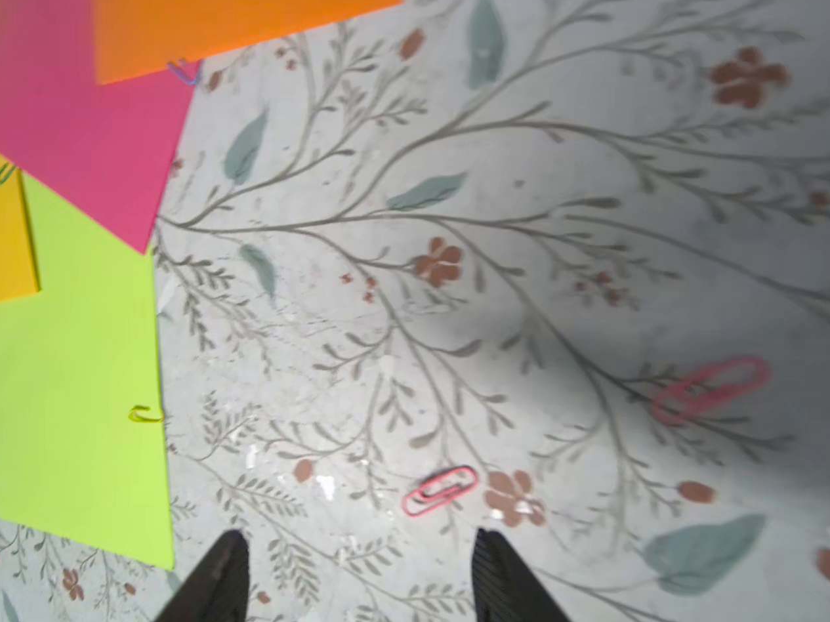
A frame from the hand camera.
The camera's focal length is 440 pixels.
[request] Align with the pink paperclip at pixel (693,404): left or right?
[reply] right
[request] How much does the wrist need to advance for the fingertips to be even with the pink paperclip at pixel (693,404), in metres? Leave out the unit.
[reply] 0.035
